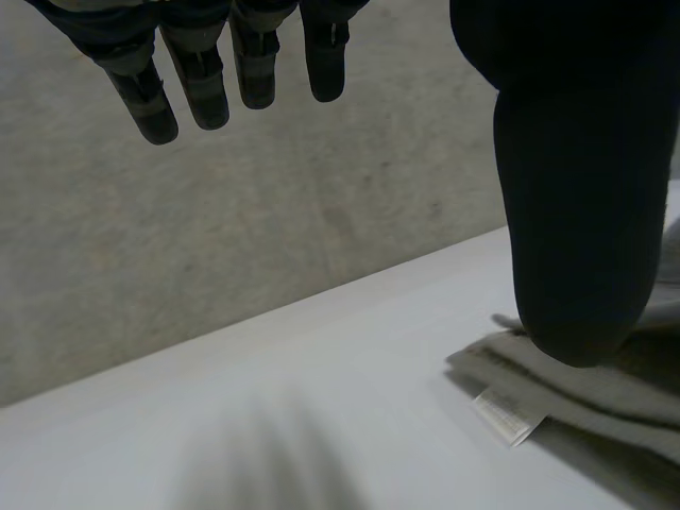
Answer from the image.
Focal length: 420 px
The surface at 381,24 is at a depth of 667 millimetres.
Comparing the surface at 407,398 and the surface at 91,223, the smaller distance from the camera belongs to the surface at 407,398.
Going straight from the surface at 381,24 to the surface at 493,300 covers 483 millimetres.
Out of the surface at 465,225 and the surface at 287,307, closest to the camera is the surface at 287,307.
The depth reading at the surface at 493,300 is 454 millimetres.
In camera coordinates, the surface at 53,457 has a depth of 357 millimetres.
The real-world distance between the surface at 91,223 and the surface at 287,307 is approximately 289 millimetres.
